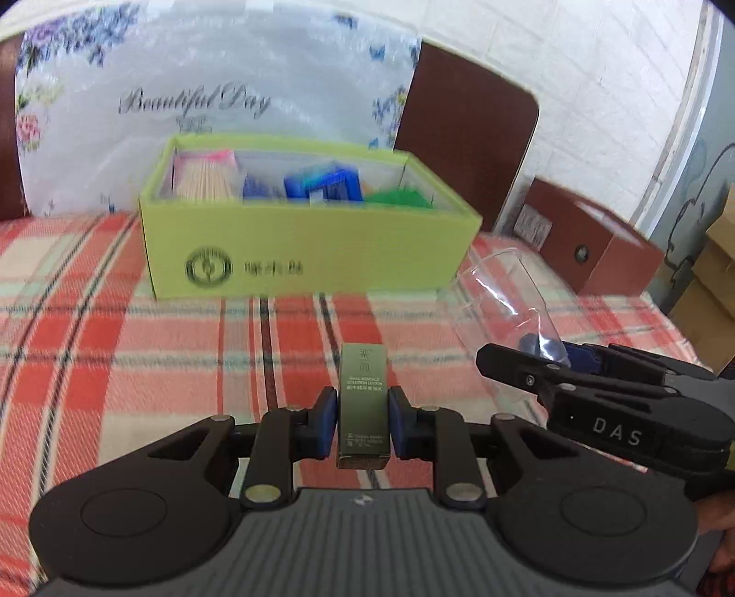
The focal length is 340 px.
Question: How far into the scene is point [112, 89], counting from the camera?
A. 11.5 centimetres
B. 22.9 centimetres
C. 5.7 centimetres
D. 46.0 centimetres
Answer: B.

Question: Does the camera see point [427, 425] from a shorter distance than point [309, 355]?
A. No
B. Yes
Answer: B.

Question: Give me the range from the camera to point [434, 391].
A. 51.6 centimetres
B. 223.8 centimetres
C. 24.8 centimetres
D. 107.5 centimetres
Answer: C.

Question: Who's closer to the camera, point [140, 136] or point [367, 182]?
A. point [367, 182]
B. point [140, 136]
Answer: B.

